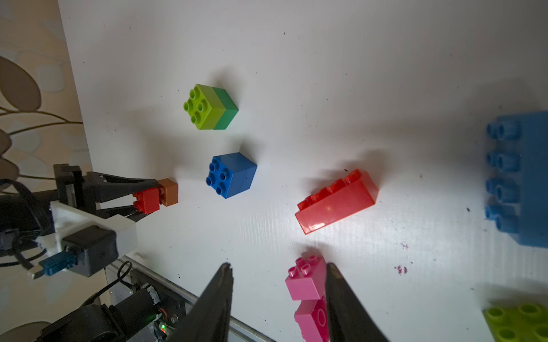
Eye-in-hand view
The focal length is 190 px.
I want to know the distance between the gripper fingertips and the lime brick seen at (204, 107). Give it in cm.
16 cm.
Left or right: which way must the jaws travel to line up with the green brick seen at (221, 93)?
Left.
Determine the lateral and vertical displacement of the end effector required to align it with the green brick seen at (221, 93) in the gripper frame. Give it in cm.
Left 7 cm; up 6 cm.
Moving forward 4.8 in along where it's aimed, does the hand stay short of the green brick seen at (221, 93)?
Yes.
